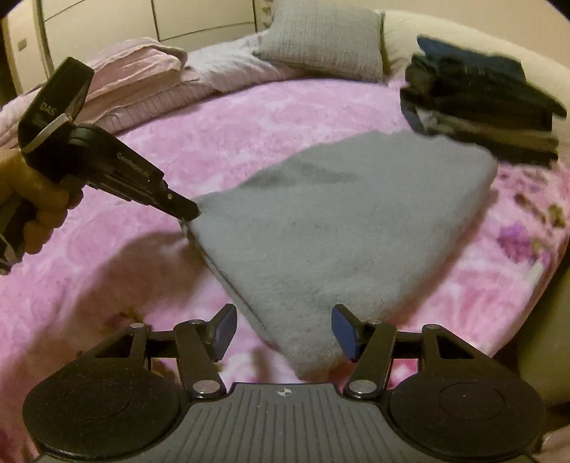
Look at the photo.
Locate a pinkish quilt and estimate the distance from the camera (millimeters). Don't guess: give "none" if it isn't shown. (142, 71), 496 mm
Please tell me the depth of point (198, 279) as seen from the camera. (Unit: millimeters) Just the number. 222
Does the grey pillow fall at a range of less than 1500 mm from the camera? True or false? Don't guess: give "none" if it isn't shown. True
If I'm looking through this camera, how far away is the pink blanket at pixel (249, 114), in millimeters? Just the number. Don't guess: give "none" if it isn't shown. 488
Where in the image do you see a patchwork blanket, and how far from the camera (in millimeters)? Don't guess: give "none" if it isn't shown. none
